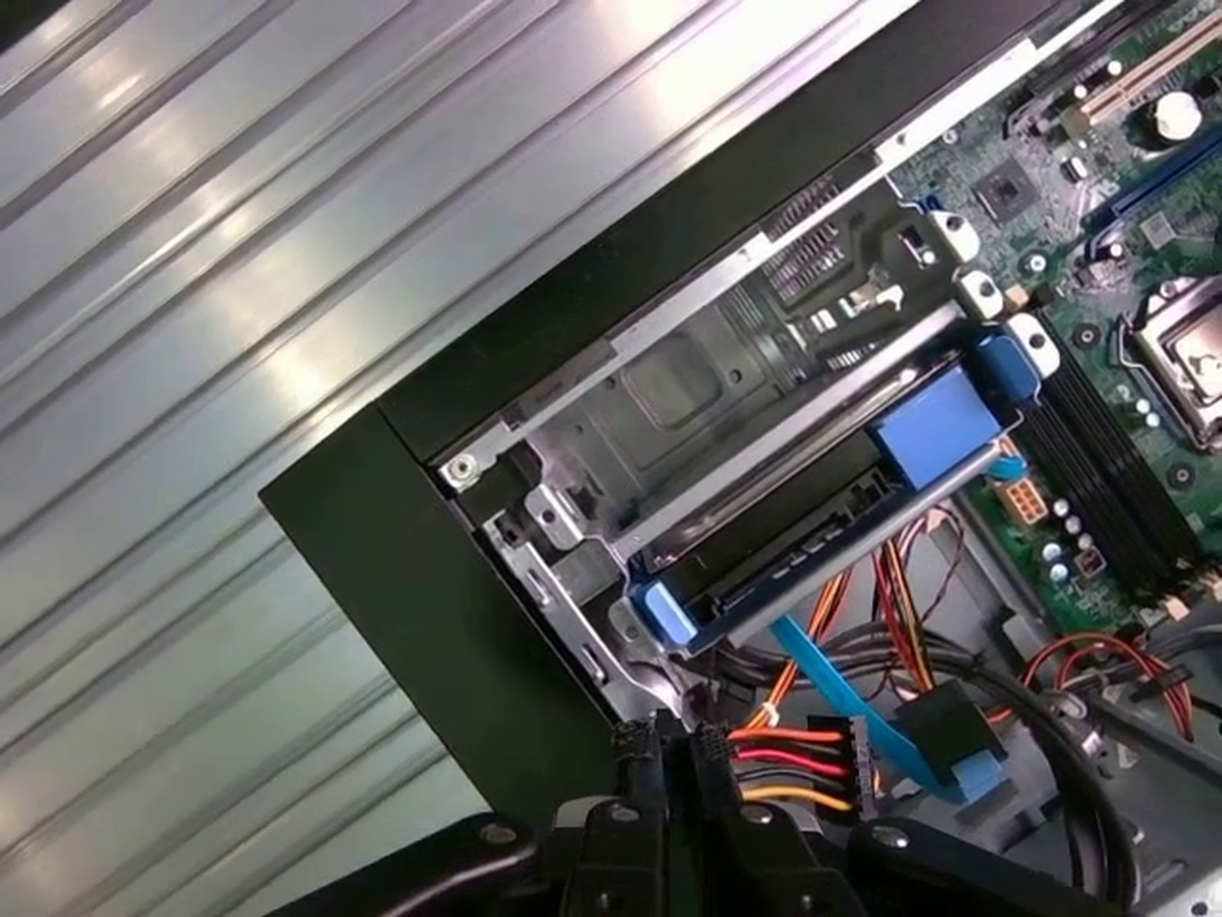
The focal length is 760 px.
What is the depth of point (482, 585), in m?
0.18
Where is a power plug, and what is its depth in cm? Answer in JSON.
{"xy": [858, 757], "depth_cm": 18.7}
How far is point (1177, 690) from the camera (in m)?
0.30
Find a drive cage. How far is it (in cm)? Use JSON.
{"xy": [688, 383], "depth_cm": 34.6}
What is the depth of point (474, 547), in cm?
17.7
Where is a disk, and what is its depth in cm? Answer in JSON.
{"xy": [774, 551], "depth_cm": 19.6}
